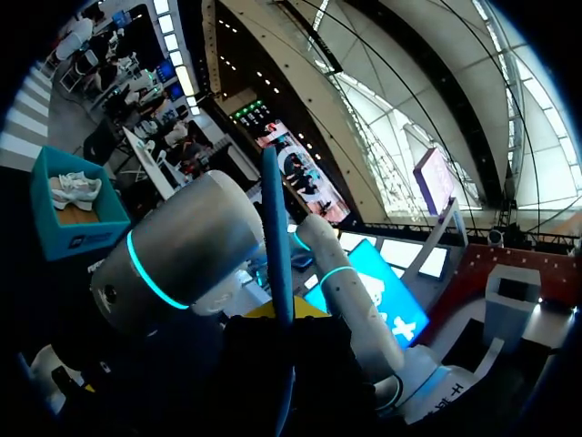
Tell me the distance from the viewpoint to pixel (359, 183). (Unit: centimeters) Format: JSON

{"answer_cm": 585.2}

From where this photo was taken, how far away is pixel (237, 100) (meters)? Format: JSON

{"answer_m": 6.133}

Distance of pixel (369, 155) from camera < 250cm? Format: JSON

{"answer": false}

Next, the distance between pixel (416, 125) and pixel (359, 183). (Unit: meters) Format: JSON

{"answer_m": 2.778}

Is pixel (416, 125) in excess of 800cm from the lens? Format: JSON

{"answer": false}

